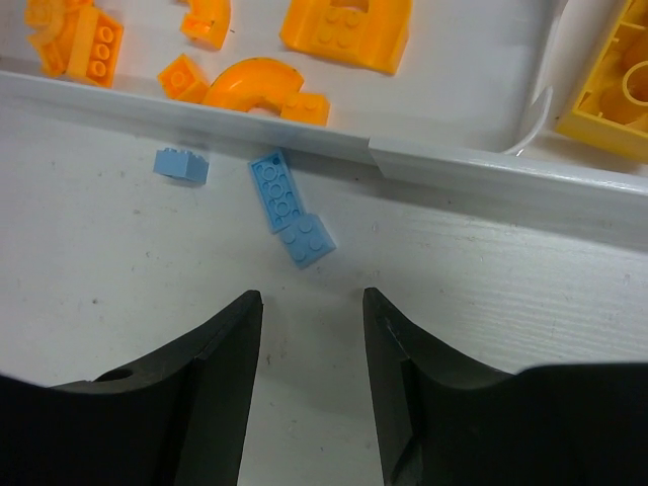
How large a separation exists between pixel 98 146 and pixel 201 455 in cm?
16.9

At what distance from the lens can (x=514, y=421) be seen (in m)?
0.038

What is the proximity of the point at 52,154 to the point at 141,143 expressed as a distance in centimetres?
5.4

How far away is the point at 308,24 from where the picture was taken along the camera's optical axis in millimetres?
156

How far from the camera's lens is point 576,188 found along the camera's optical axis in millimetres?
109

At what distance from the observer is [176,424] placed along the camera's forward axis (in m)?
0.068

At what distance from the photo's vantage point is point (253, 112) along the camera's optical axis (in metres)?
0.169

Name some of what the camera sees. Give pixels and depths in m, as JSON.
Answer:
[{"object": "yellow brick", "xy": [618, 91], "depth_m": 0.116}]

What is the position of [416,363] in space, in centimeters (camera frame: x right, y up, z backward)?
(1.8, -2.3, -7.8)

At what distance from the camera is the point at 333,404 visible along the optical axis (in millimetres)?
160

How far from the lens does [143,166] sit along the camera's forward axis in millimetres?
187

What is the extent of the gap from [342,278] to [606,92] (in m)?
0.107

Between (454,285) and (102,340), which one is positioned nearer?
(454,285)

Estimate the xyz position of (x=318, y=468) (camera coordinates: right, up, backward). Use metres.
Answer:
(-0.003, -0.090, -0.161)

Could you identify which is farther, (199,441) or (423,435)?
(199,441)

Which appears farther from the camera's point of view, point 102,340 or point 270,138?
point 102,340

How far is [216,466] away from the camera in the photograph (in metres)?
0.090

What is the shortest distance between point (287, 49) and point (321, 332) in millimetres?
118
